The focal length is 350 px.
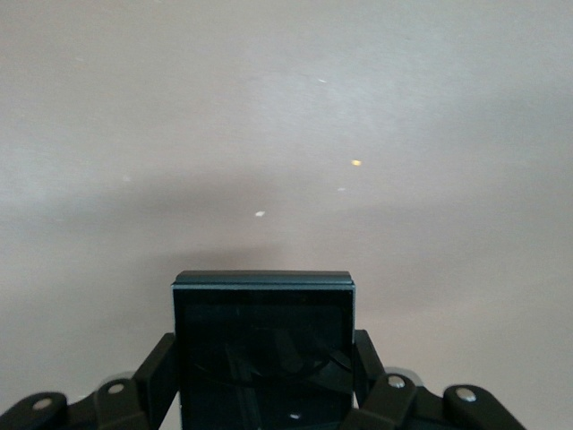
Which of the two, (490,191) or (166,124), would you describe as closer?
(166,124)

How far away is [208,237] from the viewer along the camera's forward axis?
257 millimetres

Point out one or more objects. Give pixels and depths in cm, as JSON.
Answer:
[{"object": "small black glossy phone", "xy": [262, 351], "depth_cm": 13.8}]

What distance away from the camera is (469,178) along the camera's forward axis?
26.3cm

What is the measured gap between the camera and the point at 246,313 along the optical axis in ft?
0.443

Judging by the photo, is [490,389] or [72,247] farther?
[490,389]

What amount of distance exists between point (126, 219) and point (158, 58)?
4.50 inches

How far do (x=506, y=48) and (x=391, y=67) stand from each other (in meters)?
0.085

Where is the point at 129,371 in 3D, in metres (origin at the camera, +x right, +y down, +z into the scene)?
(-0.125, 0.121, 0.269)

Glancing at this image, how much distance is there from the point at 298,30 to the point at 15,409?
0.243m

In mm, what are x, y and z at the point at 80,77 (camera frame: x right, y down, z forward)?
(-140, -93, 231)

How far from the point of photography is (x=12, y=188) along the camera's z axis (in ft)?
0.788

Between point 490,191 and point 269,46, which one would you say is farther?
point 490,191

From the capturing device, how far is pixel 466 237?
0.271 m

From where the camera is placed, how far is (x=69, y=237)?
0.249 meters

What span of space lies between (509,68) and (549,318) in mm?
207

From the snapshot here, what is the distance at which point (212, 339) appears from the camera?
5.40 inches

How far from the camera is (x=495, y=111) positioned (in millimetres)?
255
